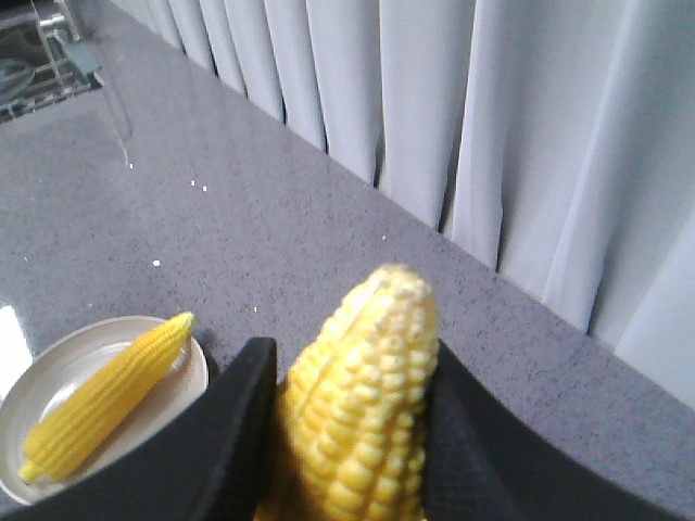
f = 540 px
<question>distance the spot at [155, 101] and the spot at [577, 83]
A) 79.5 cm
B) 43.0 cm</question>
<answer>A</answer>
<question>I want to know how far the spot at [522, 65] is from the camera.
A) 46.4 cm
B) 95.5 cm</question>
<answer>A</answer>
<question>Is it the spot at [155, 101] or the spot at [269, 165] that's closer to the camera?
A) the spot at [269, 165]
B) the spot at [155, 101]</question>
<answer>A</answer>
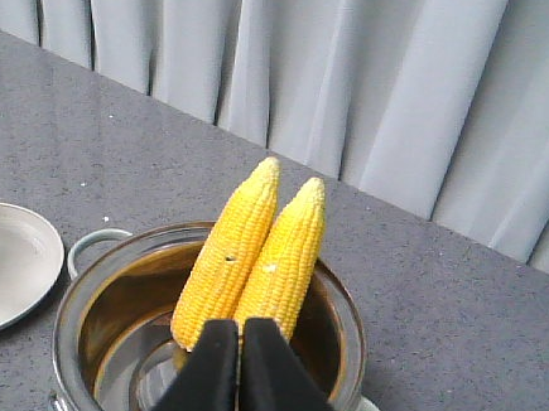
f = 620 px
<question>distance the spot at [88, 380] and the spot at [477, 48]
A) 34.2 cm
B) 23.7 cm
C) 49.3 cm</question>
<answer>C</answer>
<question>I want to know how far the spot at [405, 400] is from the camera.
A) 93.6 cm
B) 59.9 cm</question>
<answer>B</answer>
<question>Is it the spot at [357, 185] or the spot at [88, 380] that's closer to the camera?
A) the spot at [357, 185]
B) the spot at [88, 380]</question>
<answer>B</answer>
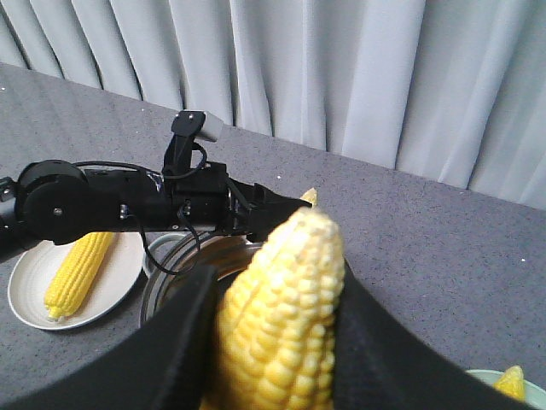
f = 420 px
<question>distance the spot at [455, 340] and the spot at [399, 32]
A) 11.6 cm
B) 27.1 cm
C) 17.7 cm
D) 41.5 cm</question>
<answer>D</answer>
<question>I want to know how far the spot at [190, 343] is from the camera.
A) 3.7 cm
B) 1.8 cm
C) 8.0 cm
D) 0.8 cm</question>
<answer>C</answer>
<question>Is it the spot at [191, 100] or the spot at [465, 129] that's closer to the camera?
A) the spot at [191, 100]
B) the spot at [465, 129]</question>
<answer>B</answer>
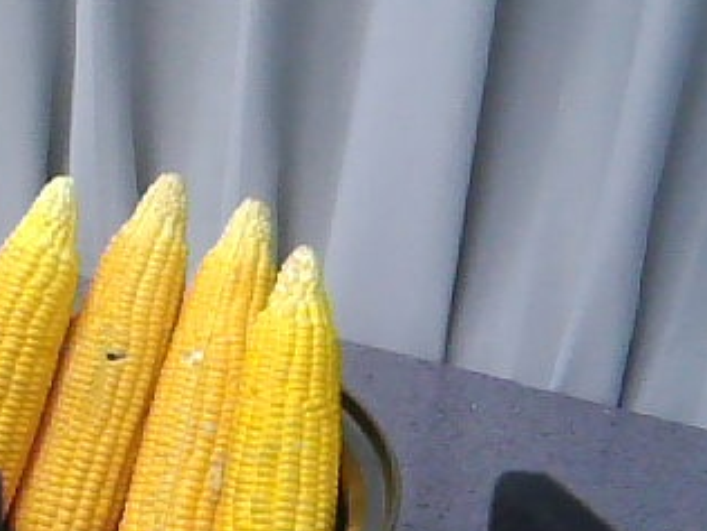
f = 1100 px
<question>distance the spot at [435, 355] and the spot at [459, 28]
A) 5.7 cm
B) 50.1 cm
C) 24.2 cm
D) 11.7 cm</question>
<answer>C</answer>
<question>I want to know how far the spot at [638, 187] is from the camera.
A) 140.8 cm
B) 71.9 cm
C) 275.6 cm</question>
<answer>B</answer>
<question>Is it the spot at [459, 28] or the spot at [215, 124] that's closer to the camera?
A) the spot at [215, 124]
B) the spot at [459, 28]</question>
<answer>B</answer>
